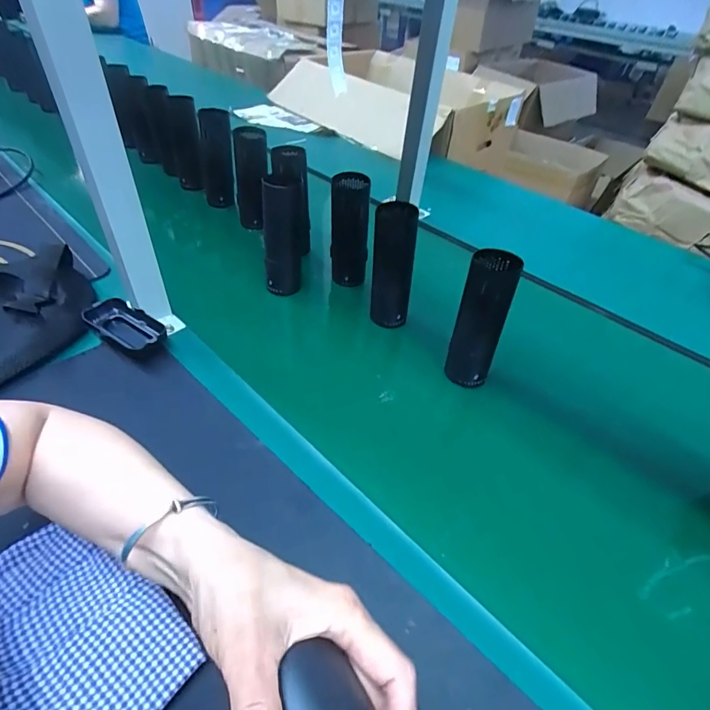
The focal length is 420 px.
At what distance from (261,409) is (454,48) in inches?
103.73

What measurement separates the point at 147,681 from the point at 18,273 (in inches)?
21.90

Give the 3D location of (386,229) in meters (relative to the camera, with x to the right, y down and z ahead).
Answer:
(0.039, -0.159, 0.531)

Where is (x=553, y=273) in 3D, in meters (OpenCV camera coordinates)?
(0.463, -0.191, 0.981)

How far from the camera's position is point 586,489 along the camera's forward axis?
503 millimetres

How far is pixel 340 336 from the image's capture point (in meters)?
0.762

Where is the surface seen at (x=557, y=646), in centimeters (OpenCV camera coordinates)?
(22.2, 31.9, 46.0)

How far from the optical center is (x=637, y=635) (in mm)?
443

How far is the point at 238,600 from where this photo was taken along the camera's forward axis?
19.3cm

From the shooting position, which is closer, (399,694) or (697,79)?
(399,694)

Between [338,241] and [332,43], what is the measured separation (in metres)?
0.705

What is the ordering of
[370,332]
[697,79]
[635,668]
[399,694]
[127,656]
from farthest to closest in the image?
1. [697,79]
2. [370,332]
3. [635,668]
4. [127,656]
5. [399,694]

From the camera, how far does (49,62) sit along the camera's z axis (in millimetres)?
365

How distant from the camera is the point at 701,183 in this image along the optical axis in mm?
1385

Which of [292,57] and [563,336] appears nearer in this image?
[563,336]

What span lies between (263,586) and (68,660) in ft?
0.654

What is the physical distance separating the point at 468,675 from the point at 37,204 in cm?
102.8

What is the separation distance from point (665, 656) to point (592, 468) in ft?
0.621

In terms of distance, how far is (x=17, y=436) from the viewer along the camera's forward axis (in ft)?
0.958

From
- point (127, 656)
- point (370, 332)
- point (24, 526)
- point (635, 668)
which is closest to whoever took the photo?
point (127, 656)

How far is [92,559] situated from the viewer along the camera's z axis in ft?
1.103

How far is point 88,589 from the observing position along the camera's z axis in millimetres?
320

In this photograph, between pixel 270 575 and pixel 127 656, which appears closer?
pixel 270 575
